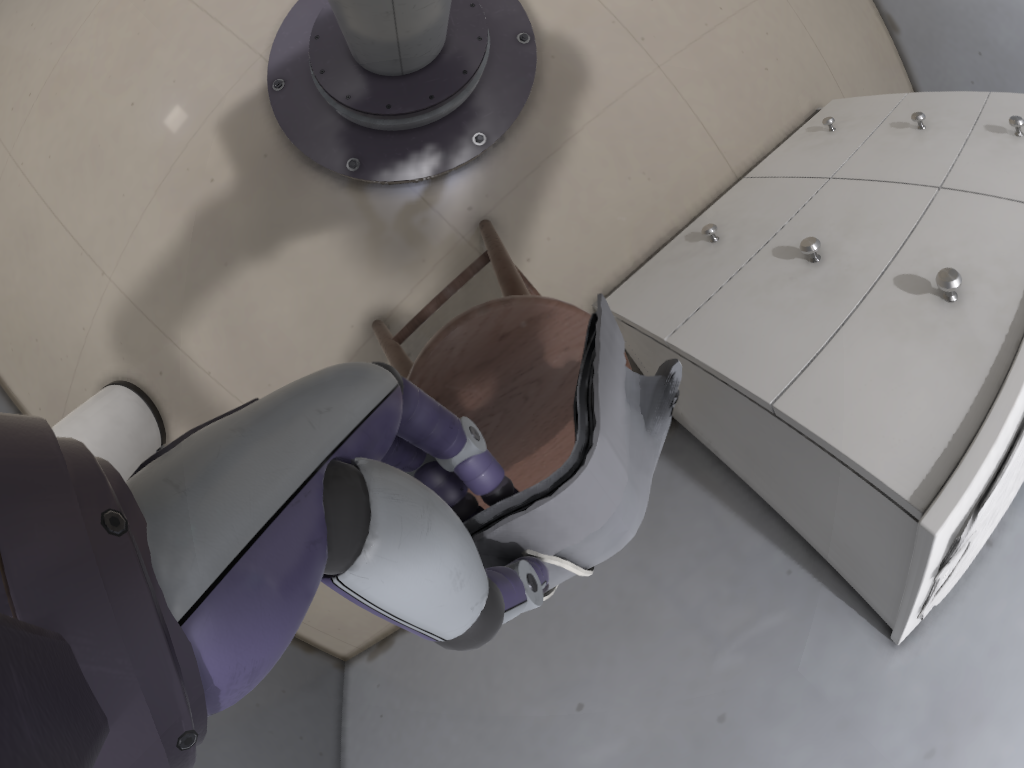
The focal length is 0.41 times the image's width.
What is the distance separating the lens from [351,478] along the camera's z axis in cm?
7.9

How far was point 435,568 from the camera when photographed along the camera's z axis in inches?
3.26

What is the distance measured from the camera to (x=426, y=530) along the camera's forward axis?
0.083 metres

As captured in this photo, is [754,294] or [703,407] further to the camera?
[703,407]

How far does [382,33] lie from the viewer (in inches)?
15.52

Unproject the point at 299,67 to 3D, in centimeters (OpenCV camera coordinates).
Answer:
(-41.0, -61.1, 58.3)

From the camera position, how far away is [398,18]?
1.182 feet

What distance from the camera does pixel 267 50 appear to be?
0.579m

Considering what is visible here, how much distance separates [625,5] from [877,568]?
116.3cm

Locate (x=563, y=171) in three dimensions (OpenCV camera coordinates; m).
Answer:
(0.109, -0.449, 0.812)

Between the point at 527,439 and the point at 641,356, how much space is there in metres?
0.470

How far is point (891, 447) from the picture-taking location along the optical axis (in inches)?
10.46

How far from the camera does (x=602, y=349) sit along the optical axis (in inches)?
7.59

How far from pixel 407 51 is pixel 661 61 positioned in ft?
2.054

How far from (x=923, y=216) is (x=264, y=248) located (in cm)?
116.1

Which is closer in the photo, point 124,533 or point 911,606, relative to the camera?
point 124,533

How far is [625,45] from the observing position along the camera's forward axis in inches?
28.14

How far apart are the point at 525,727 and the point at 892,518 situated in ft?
2.738

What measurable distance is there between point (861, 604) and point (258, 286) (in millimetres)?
1296

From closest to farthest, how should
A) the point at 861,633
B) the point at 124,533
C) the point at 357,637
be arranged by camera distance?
1. the point at 124,533
2. the point at 861,633
3. the point at 357,637

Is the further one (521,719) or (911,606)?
(521,719)

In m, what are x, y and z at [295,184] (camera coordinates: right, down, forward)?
(-0.438, -0.403, 0.713)

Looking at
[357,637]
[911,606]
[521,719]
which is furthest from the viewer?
[357,637]
